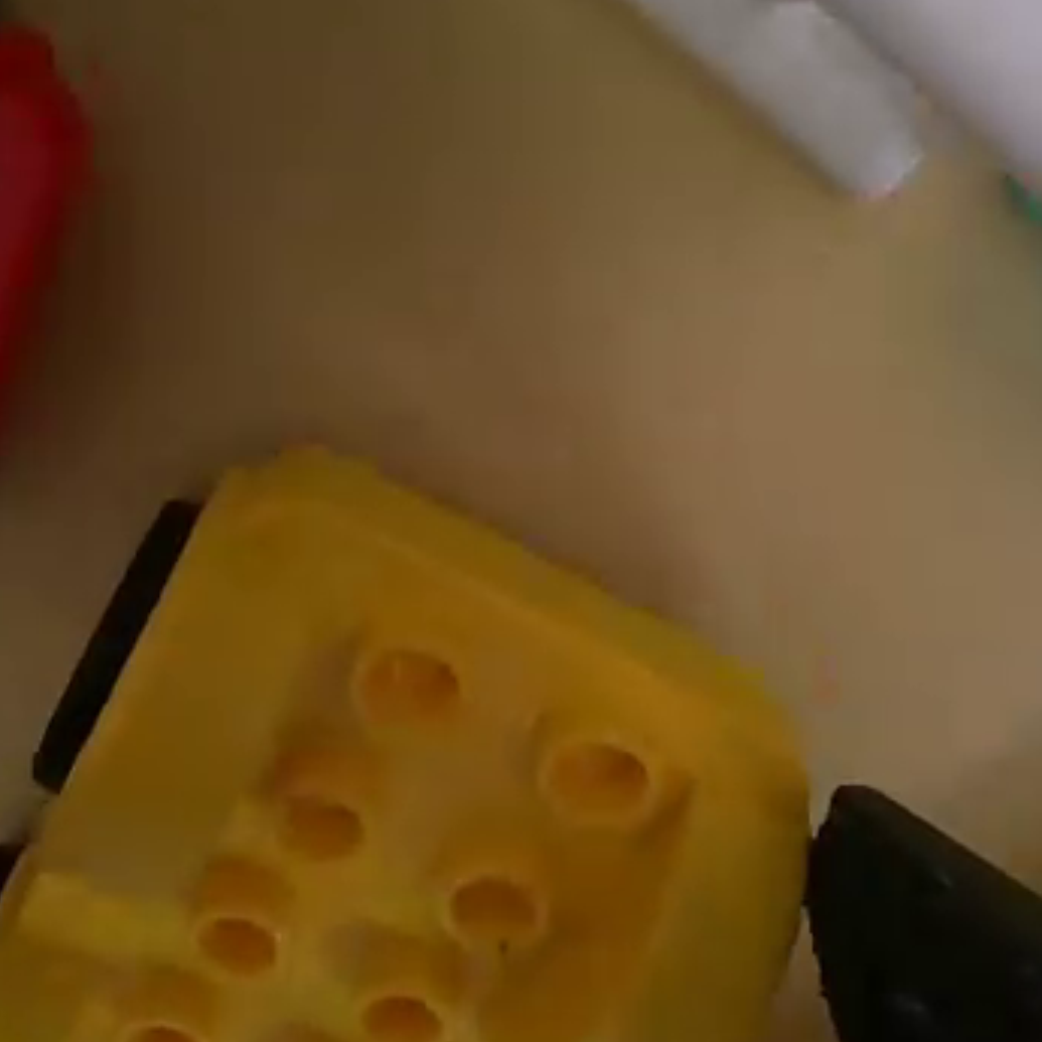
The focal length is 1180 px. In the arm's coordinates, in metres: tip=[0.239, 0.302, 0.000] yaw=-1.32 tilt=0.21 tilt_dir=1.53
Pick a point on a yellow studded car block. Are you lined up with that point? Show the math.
Yellow studded car block: at (363, 850)
Going straight down, the gripper lands at: (361, 853)
Gap right in the picture ≈ 0.000 m
Gap up in the picture ≈ 0.002 m
Picture right, in the arm's axes = (cos(yaw), sin(yaw)) = (cos(-1.32), sin(-1.32)) = (0.248, -0.969)
Picture up, in the arm's axes = (-sin(yaw), cos(yaw)) = (0.969, 0.248)
Move = gap right × picture right + gap up × picture up = 0.000 × (0.248, -0.969) + 0.002 × (0.969, 0.248) = (0.002, 0.000) m
Goal = tip + move = (0.239, 0.302) + (0.002, 0.000) = (0.241, 0.302) m
Length of the move = √(0.002² + 0.000²) = 0.002 m
Lined up (within 0.02 m)? 0.002 < 0.02, so yes
